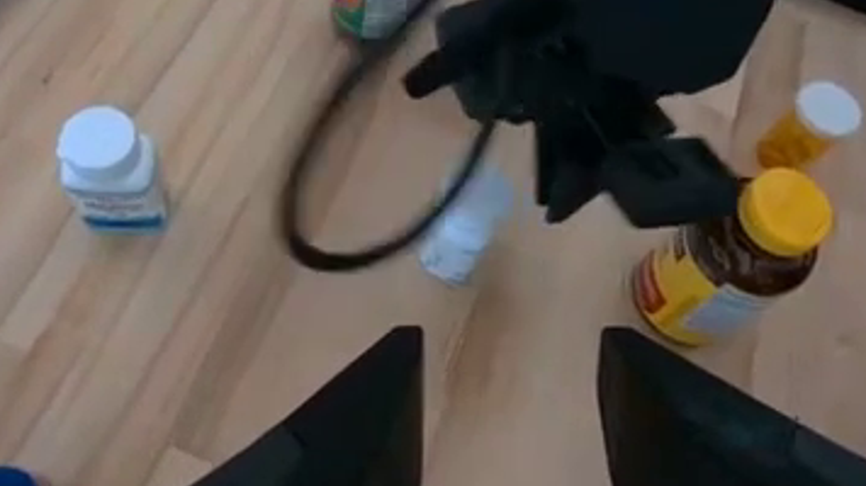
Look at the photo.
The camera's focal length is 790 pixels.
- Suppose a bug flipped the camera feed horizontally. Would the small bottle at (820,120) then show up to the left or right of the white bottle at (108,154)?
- Left
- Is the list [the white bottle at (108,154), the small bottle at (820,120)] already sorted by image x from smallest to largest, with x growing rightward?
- Yes
